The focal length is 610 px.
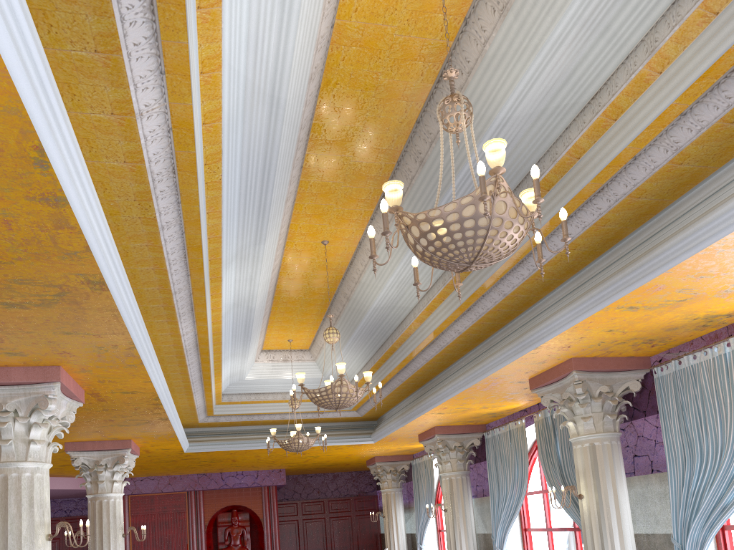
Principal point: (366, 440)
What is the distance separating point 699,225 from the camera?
4.19 m

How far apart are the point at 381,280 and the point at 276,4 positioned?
4.30m

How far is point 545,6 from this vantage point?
3.73 meters

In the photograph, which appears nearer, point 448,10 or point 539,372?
point 448,10

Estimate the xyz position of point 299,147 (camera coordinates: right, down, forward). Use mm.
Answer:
(-583, -2540, 5335)

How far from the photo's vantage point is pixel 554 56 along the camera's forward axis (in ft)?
13.1

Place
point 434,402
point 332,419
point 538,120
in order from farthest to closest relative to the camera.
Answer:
point 332,419
point 434,402
point 538,120

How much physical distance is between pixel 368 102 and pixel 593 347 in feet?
11.4

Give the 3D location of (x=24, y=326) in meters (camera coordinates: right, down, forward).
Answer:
(-2.64, -0.87, 4.72)

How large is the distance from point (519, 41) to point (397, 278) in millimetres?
3574

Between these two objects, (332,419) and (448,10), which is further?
(332,419)

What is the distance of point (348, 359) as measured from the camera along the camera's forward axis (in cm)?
1092

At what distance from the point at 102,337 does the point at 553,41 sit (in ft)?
13.0

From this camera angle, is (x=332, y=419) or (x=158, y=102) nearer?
(x=158, y=102)

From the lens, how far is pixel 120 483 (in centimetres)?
1050

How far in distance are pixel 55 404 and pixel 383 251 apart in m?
3.90

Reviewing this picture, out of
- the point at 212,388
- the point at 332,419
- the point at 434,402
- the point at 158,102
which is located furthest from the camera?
the point at 332,419

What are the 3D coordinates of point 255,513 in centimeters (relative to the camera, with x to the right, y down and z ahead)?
(-322, 212, 1774)

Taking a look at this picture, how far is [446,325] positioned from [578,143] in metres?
3.40

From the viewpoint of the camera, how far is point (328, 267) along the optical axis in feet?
26.8

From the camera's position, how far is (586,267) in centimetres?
590

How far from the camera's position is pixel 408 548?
17379 millimetres

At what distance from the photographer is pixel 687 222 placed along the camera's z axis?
442 centimetres
